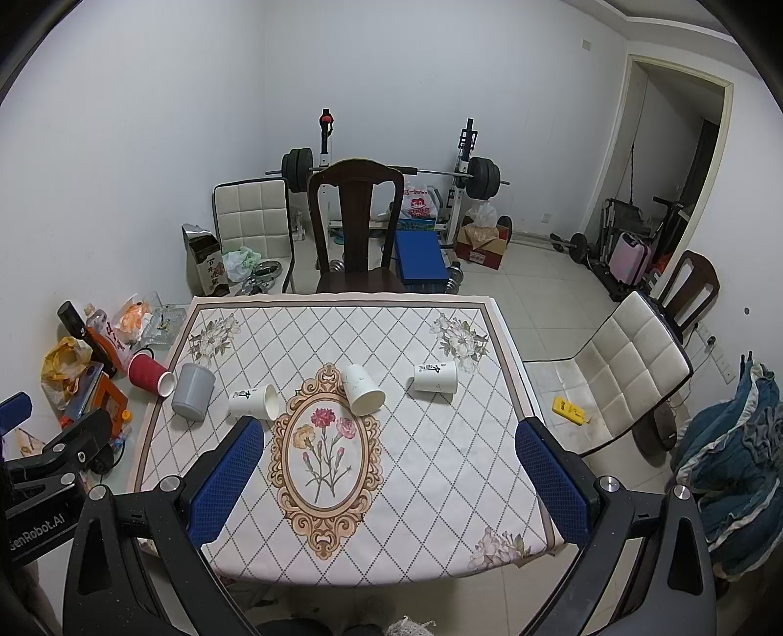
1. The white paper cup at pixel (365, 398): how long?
10.1 cm.
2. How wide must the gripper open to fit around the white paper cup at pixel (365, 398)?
6.0 cm.
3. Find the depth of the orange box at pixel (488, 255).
218.9 cm.
